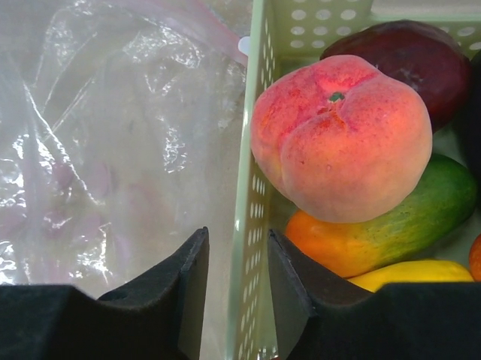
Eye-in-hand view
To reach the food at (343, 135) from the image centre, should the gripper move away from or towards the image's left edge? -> away from
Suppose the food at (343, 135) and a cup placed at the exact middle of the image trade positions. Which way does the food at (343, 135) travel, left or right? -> left
